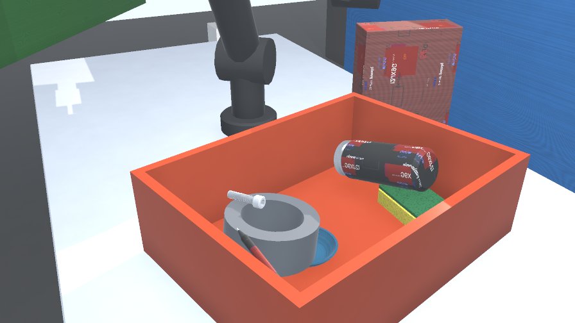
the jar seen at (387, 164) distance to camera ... 0.701 metres.
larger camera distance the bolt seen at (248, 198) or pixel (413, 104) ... Pixel (413, 104).
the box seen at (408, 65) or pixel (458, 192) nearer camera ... Pixel (458, 192).
